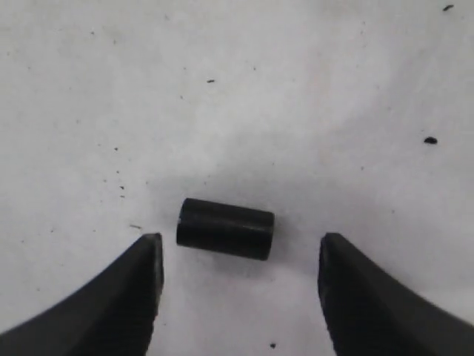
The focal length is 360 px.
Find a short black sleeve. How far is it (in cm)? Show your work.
Location: (226, 229)
Edge pixels: (178, 220), (272, 237)
Size in the image = sqrt((272 - 178)^2 + (237 - 220)^2) = 96 px
Physical size: about 3.5 cm
Distance = focal length * physical size / size in the image = 360 * 3.5 / 96 = 13.1 cm
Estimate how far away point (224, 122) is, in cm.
13.6
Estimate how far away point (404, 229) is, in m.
0.141
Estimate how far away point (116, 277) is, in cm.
8.5
